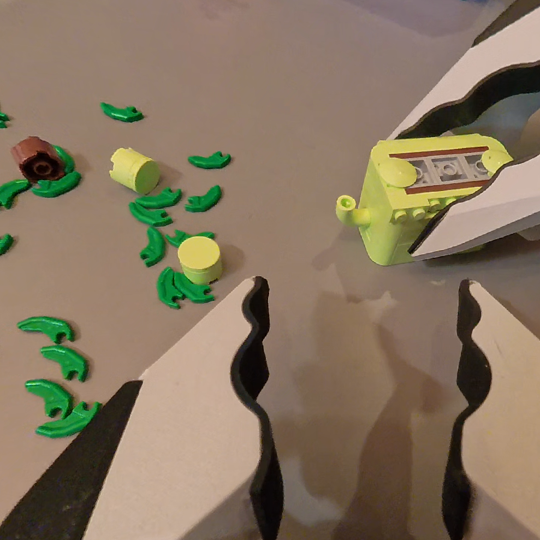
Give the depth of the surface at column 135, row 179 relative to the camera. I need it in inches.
8.4 inches.
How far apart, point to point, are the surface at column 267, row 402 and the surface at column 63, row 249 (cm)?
10.6 centimeters.
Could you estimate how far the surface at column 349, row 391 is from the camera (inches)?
6.6 inches.
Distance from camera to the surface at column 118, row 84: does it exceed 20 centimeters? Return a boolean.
True
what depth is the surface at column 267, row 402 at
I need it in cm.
16.7 centimeters.
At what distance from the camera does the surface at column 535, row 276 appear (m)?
0.197 meters.
